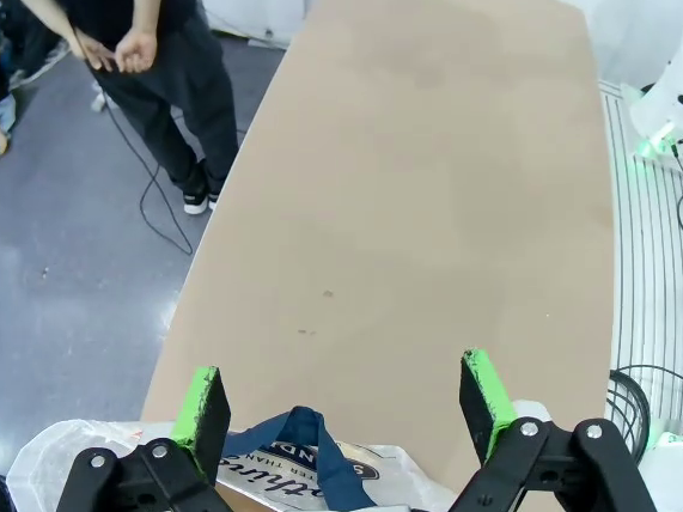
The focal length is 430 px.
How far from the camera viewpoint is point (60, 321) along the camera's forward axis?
1.16 meters

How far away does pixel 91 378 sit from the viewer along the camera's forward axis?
1090 mm

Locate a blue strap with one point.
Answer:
[297, 432]

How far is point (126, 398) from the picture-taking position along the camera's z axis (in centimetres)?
107.1

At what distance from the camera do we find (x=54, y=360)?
110.6 cm

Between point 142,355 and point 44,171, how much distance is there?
893mm

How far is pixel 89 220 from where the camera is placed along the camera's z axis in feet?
4.28

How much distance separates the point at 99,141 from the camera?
4.732ft

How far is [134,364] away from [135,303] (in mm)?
184

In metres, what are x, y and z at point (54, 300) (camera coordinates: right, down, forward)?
(-0.934, 0.136, 1.187)

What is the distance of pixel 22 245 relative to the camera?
4.149 ft

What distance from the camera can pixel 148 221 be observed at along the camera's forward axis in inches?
51.19

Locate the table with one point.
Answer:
(678, 262)

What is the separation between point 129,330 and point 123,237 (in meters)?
0.31

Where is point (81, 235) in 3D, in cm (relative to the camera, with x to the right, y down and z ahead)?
(-87.8, -7.7, 128.3)
